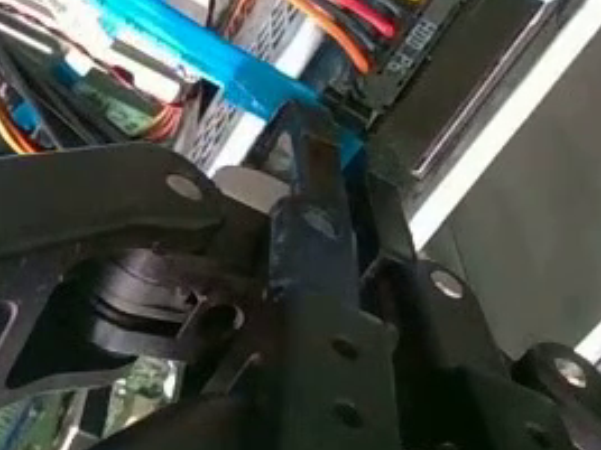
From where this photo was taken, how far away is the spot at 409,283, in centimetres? 13.0 cm
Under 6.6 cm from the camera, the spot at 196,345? No
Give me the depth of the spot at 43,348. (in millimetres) 106 mm
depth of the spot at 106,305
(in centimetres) 10.9 cm
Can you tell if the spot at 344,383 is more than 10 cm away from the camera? No
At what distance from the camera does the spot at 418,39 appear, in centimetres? 15.3 cm
